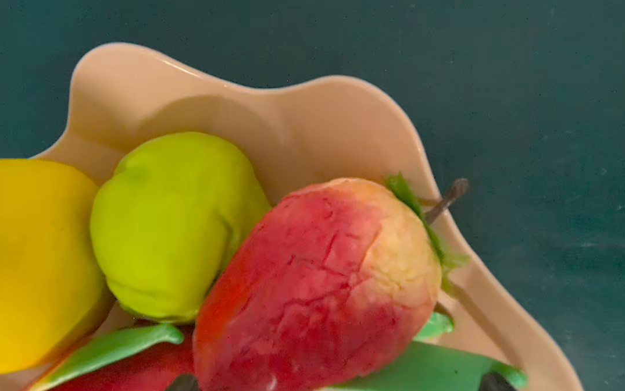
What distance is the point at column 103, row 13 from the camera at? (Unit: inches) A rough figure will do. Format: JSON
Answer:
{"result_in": 9}
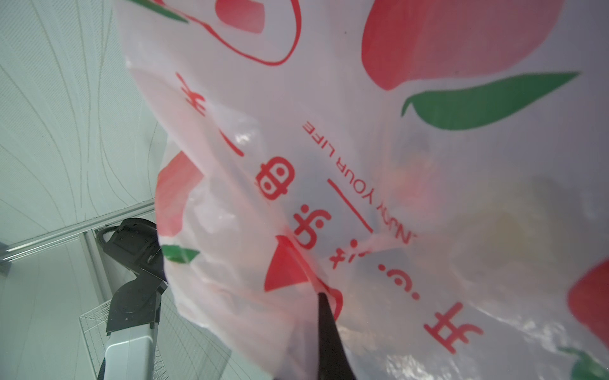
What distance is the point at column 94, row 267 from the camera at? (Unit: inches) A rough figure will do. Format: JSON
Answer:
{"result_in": 23}
